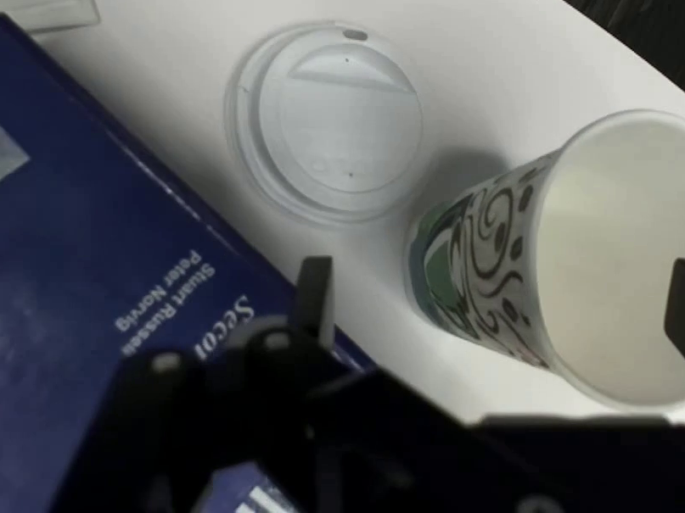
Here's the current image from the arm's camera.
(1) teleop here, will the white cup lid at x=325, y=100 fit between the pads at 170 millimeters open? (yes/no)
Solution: yes
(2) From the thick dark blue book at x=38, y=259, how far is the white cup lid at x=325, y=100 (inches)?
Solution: 4.7 inches
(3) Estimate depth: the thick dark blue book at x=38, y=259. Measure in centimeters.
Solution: 17.0 centimeters
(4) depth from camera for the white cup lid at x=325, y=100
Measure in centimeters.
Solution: 24.7 centimeters
